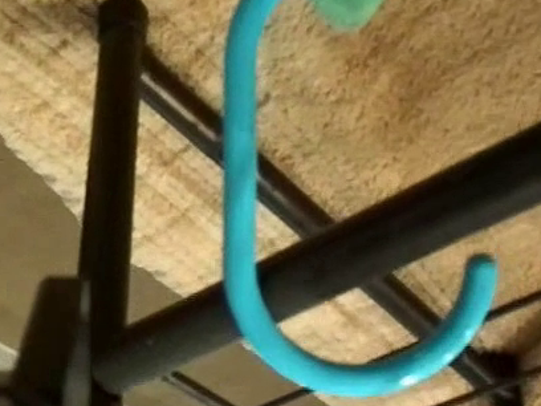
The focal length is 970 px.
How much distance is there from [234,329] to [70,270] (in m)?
1.499

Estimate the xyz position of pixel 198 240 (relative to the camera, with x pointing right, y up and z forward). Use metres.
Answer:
(-0.031, -0.016, 0.412)

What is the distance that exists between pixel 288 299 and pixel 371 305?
0.780ft

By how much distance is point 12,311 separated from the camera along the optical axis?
1.767 m

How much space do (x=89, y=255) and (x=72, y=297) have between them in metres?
0.114

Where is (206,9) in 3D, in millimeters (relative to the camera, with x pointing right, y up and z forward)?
(-22, 66, 331)

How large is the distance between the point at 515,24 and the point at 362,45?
0.172 feet

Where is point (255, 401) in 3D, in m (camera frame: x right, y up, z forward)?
(-0.036, -0.420, 2.065)

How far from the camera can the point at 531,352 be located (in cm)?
48.7

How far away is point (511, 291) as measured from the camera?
0.455 m

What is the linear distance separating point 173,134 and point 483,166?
185 mm

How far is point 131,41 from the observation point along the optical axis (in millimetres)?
315

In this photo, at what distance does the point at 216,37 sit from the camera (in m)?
0.341

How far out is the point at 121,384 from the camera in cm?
23.2

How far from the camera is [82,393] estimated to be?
0.144 m

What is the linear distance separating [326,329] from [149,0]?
19.8 cm

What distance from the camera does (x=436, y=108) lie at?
372 mm

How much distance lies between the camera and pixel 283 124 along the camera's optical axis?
14.42 inches
